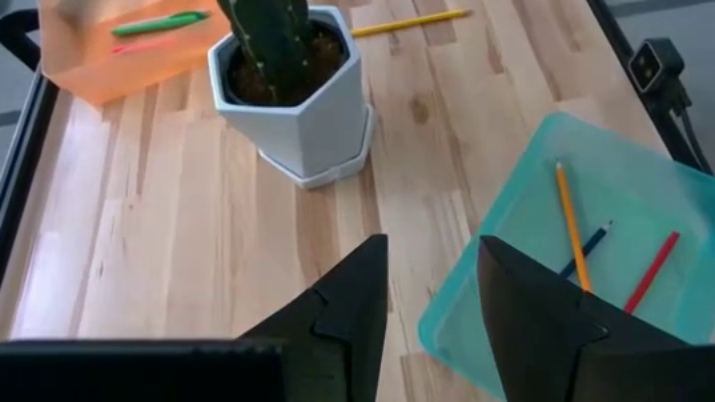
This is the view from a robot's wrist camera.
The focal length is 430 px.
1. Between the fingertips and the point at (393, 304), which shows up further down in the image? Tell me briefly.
In the image, the point at (393, 304) appears further down.
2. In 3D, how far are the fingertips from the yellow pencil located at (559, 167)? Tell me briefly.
Looks like 388 millimetres.
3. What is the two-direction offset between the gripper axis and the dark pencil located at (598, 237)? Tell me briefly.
The gripper should go 181 millimetres right and 139 millimetres down.
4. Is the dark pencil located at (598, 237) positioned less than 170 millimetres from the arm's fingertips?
No.
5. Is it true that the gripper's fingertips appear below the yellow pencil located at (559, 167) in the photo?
Yes.
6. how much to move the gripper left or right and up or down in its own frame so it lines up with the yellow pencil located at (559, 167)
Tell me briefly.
Shift 158 millimetres right and 87 millimetres down.
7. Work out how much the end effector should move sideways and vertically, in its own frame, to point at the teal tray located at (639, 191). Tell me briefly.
The gripper should go 229 millimetres right and 100 millimetres down.
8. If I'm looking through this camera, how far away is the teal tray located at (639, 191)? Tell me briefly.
The teal tray located at (639, 191) sits about 432 millimetres away.
